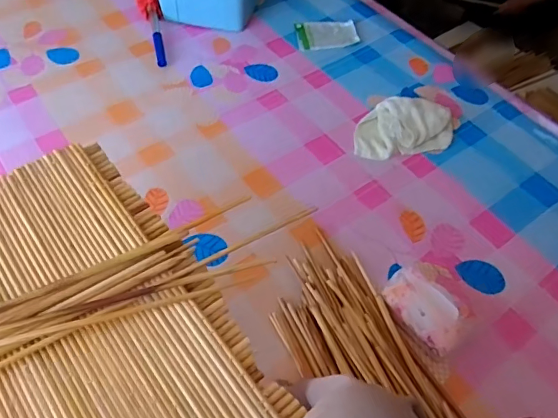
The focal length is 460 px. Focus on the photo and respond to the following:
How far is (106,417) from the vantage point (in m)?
0.468

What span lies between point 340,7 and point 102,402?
1174mm

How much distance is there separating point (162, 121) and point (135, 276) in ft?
1.921

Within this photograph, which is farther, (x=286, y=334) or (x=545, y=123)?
(x=545, y=123)

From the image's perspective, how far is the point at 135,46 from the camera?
1.153m

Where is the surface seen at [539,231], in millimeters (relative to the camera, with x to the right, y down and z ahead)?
(526, 46, 953)

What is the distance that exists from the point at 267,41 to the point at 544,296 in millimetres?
862

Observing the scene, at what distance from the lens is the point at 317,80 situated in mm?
1151

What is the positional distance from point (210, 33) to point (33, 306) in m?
0.912

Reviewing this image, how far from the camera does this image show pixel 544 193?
0.978 m

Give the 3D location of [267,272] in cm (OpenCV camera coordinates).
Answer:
(-2.3, 11.7, 84.5)

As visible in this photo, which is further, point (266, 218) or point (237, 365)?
point (266, 218)

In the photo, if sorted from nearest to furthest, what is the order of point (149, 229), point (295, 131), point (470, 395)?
point (149, 229) → point (470, 395) → point (295, 131)

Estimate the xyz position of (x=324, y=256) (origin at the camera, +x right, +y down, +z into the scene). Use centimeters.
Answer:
(8.5, 8.9, 86.8)

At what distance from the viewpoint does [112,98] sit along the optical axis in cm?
107.5

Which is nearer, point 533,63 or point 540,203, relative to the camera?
point 540,203

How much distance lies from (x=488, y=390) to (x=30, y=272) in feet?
2.295

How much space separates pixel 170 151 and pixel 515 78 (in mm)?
1432

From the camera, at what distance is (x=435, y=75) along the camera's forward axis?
115.4 cm

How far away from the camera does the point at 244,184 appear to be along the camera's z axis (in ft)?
3.133

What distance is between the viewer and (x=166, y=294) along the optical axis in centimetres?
54.5

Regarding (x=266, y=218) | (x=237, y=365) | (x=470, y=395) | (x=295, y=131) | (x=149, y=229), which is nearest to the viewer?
(x=237, y=365)

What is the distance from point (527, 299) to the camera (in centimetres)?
85.1
